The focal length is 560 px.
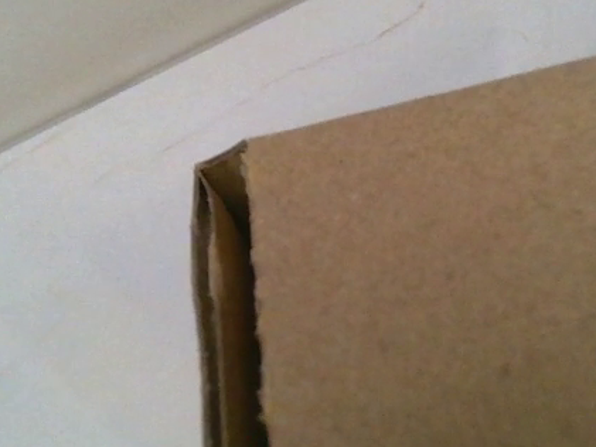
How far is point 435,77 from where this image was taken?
292 mm

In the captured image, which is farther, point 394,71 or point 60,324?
point 394,71

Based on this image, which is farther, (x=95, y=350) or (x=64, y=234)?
(x=64, y=234)

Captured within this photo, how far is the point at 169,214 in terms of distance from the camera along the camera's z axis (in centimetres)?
28.0

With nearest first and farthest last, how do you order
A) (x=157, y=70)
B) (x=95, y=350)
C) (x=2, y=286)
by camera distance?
(x=95, y=350) < (x=2, y=286) < (x=157, y=70)

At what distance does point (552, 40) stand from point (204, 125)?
0.190m

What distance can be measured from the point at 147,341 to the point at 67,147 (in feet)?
0.506

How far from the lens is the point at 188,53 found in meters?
0.386

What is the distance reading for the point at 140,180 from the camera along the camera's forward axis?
0.987 feet

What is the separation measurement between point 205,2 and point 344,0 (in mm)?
94

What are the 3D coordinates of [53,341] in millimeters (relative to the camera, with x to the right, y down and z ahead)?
(-108, 52, 249)

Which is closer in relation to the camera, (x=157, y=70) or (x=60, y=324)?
(x=60, y=324)

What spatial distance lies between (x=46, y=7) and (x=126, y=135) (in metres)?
0.092

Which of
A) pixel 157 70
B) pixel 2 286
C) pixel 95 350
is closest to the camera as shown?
pixel 95 350

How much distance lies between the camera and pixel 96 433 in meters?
0.216

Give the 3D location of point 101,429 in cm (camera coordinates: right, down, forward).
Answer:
(-7.6, 8.0, 21.6)

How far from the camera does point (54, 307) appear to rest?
0.859ft

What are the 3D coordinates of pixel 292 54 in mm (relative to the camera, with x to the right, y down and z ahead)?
(-3, -99, 336)

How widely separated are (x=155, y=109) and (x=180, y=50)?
2.92 inches

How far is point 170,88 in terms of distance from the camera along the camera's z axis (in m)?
0.346

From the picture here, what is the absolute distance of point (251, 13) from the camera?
1.297 feet

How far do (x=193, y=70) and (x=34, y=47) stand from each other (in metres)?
0.097

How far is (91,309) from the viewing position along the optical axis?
0.839 feet
